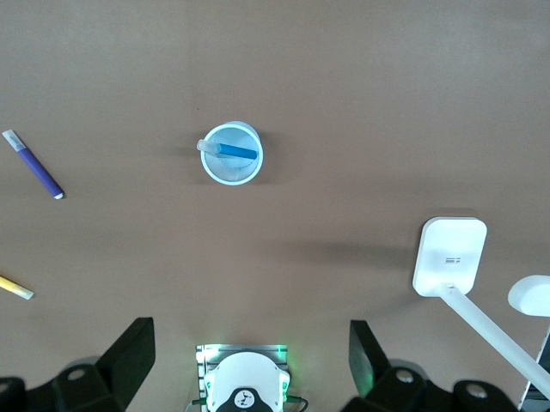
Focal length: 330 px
nearer the camera, the point at [224, 143] or the point at [445, 314] = The point at [224, 143]
the blue cup at [232, 179] → the point at [37, 65] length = 36 centimeters
the point at [145, 277]/the point at [37, 65] farther from lens = The point at [145, 277]
the point at [448, 124] distance from viewpoint = 57 centimeters
far object the point at [144, 205] vs the blue cup at [232, 179] = The point at [144, 205]
